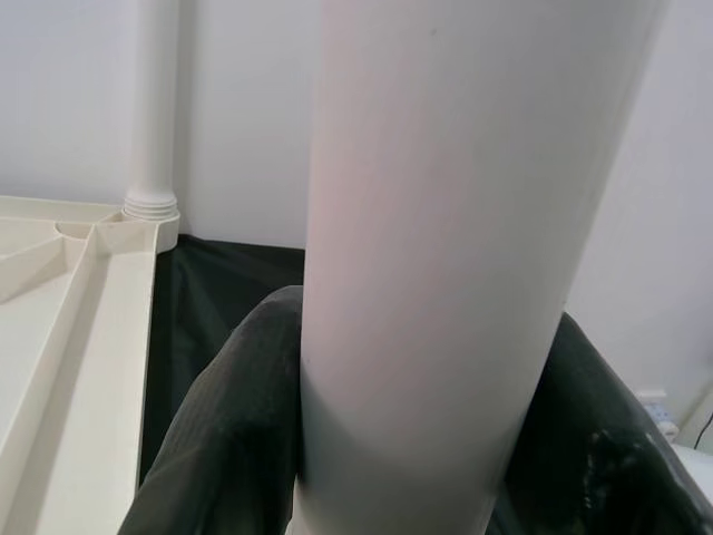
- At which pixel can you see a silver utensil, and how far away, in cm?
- No silver utensil in view, so I can't say.
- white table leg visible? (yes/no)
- yes
